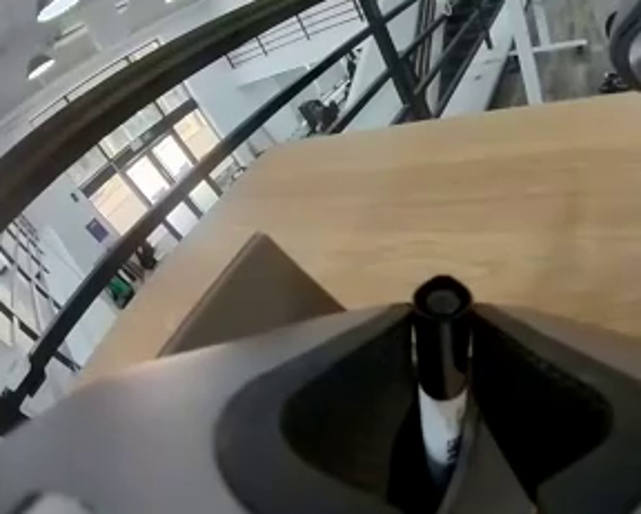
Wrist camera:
Of the pen seen at (441, 388) and the spot at pixel (521, 176), the more distant from the viewpoint is the spot at pixel (521, 176).
Looking through the camera, the spot at pixel (628, 94) is about 0.236 meters away.
Measured from the camera, the spot at pixel (553, 292) is 0.195 meters away.
The spot at pixel (588, 107) is at a depth of 0.263 meters.
Of the spot at pixel (477, 170) and the spot at pixel (192, 99), the more remote from the camera is the spot at pixel (192, 99).
The camera sees the spot at pixel (444, 325) at a depth of 0.096 meters.
